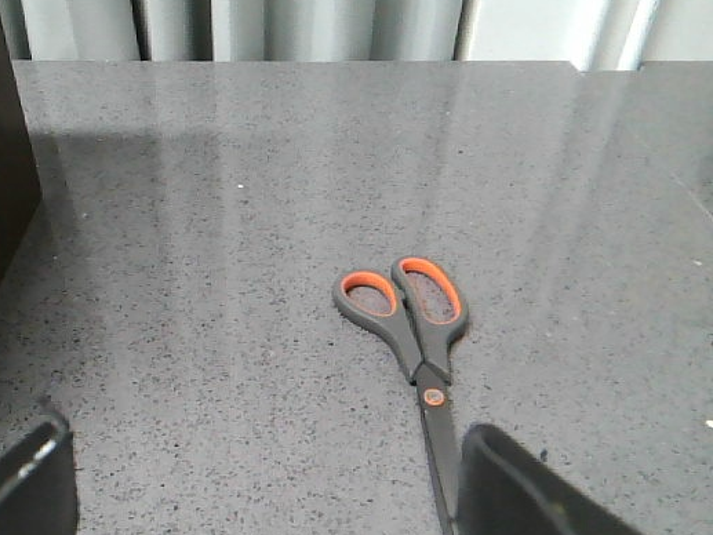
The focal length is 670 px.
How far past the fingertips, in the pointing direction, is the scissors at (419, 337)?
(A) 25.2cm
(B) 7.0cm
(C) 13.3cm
(A) 25.2cm
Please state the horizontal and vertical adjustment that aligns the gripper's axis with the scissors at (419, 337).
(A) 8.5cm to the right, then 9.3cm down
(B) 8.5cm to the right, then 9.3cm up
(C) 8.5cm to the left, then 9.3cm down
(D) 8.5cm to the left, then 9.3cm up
(A) 8.5cm to the right, then 9.3cm down
